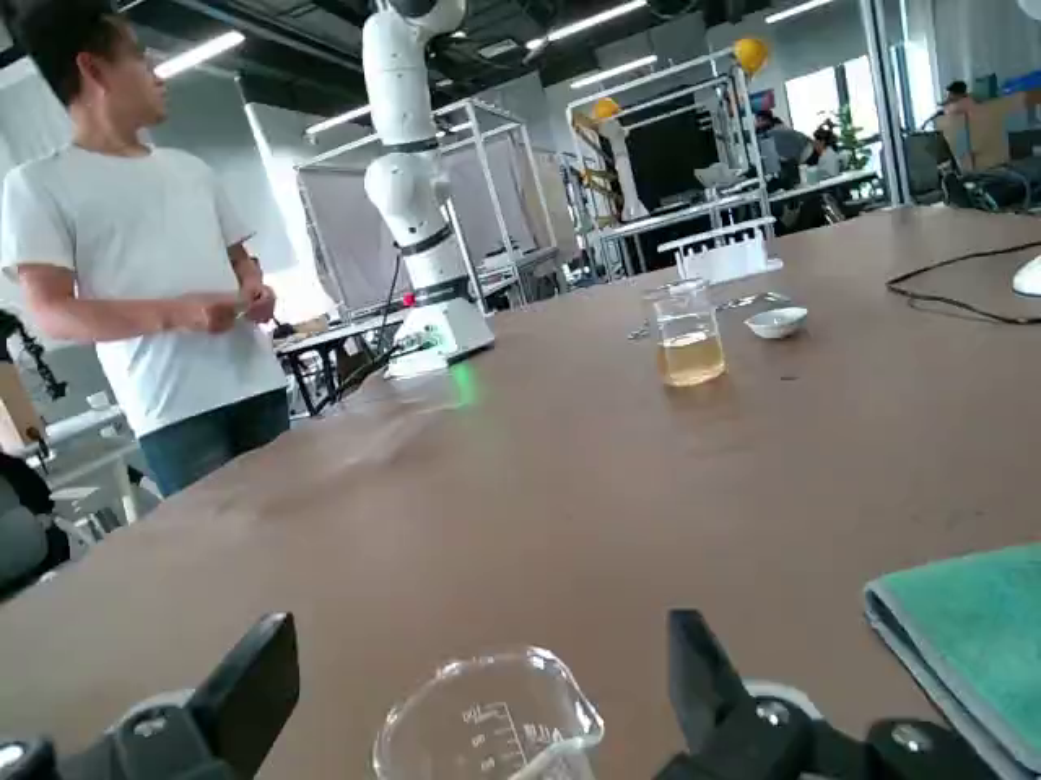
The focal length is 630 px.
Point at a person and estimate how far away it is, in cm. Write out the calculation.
Location: (139, 260)
Edges: (24, 296), (220, 181)
Span in pixels = sqrt((220 - 24)^2 + (296 - 181)^2) = 227 px
Physical span: about 47.4 cm
Distance = focal length * physical span / span in pixels = 630 * 47.4 / 227 = 131.6 cm
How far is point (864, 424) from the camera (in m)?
0.450
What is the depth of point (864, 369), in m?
0.557
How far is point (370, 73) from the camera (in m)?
1.102
